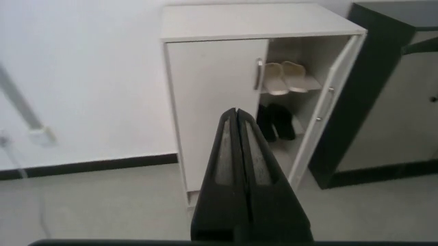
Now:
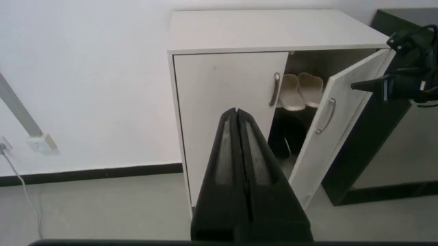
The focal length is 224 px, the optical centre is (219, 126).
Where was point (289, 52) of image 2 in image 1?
[270, 39]
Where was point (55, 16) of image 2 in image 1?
[54, 13]
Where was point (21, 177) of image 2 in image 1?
[22, 170]
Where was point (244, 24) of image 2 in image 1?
[230, 17]
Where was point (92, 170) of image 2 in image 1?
[91, 162]
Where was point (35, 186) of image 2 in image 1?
[35, 179]
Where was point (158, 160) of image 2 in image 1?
[154, 150]
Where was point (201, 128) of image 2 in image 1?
[193, 111]
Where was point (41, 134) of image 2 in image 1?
[41, 127]
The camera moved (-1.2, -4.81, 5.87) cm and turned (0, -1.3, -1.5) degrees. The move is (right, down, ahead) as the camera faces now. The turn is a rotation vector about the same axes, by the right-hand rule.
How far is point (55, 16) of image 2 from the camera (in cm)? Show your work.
In image 1: (54, 13)
Lens distortion: small
With the camera's turn undone = (54, 13) rotated by (0, 1.3, 1.5) degrees = (65, 11)
Parallax in x = 65 - 55 = 10 px
Pixels from centre = 65 - 219 = -154 px
Depth = (focal length * move right - pixels from centre * move ahead) / parallax = (224 * (-1.2) - (-154) * 5.87) / 10 = (-268.8 - (-903.98)) / 10 = 635.18 / 10 = 63.5 cm
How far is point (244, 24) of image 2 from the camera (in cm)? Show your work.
In image 1: (230, 17)
Lens distortion: small
With the camera's turn undone = (230, 17) rotated by (0, 1.3, 1.5) degrees = (238, 17)
Parallax in y = 17 - 24 = -7 px, too small to triangulate
Depth ≈ 57.2 cm
